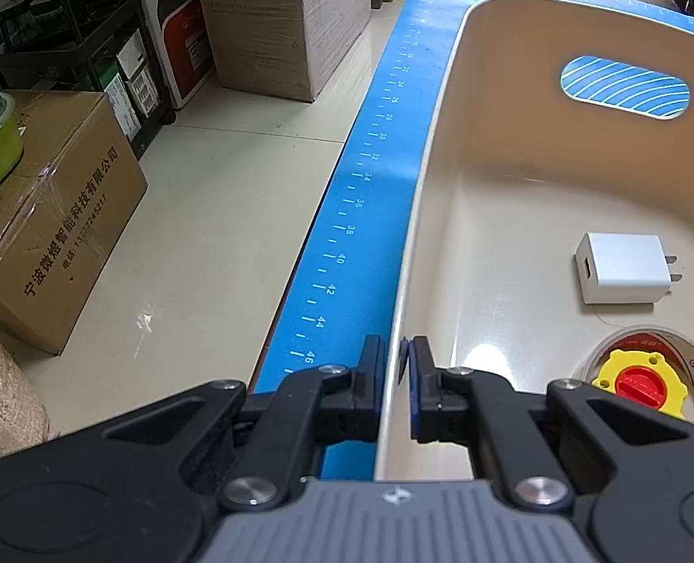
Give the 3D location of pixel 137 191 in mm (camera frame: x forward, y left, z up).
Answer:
(865, 401, 161)

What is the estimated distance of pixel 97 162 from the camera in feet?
2.419

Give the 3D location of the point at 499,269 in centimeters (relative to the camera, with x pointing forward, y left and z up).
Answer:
(25.4, -8.1, 0.5)

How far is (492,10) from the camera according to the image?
0.665 feet

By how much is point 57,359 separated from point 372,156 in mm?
692

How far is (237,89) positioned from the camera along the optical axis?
3.440 feet

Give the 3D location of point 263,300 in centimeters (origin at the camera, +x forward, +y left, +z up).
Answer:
(77.7, 13.2, -3.2)

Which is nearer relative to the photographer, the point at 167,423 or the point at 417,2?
the point at 167,423

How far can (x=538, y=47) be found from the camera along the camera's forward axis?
0.221 meters

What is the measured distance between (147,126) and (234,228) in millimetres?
333

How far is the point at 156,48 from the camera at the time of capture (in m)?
0.862

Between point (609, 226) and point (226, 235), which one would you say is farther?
point (226, 235)

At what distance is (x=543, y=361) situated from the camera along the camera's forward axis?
0.730 ft

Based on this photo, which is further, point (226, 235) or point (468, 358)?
point (226, 235)

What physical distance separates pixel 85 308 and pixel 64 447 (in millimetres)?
815

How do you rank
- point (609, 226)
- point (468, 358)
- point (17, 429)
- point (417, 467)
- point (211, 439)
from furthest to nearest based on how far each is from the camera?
1. point (17, 429)
2. point (609, 226)
3. point (468, 358)
4. point (417, 467)
5. point (211, 439)

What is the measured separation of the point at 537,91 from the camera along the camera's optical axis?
0.242 m

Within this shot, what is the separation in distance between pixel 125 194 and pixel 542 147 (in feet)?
2.532

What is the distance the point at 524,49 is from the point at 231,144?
81.7cm

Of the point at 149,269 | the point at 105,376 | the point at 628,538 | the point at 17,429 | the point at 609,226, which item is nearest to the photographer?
the point at 628,538

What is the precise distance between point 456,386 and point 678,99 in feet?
1.271

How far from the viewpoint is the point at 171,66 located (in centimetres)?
92.6

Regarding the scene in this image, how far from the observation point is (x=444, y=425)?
0.093 m
